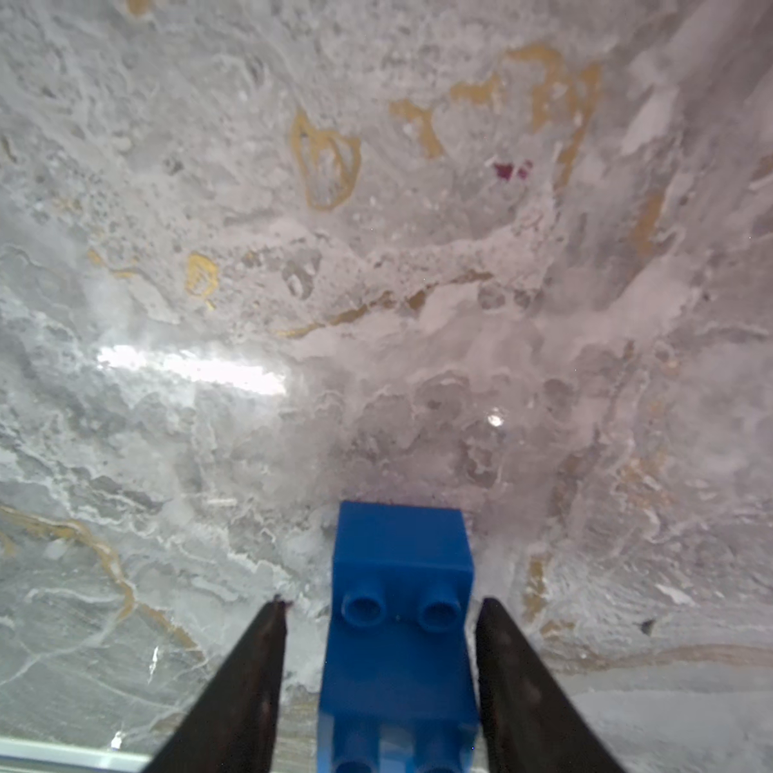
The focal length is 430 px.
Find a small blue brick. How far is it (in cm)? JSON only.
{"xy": [398, 710], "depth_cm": 8.2}
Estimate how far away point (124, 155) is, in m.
0.09
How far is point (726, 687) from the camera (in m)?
0.14
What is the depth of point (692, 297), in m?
0.09
